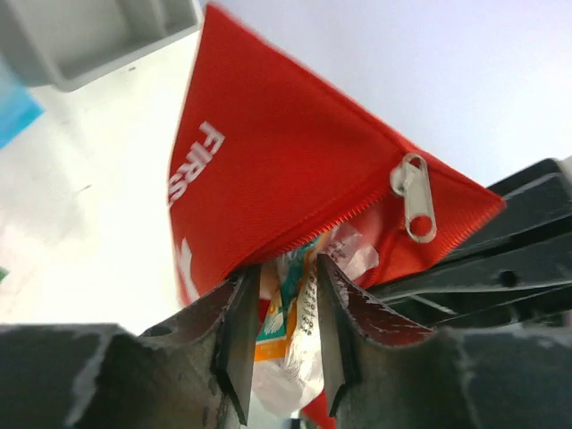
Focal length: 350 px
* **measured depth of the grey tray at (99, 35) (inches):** 11.6
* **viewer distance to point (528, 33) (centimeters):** 42.7
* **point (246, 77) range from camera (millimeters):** 136
